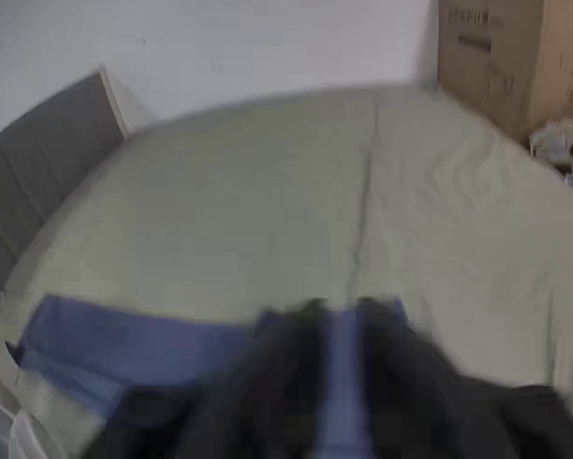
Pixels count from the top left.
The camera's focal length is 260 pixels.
nearer item, pixel (225, 197) vs pixel (284, 293) = pixel (284, 293)
pixel (150, 186) depth (m) = 0.649
pixel (150, 186) to pixel (371, 5) dist (m) = 0.968
sensor-to-pixel (233, 311) distance (m) = 0.334
pixel (533, 314) depth (from camera) (m) = 0.209
nearer of pixel (371, 5) and pixel (330, 260) = pixel (330, 260)
true distance pixel (330, 260) to pixel (284, 293) (m) = 0.077
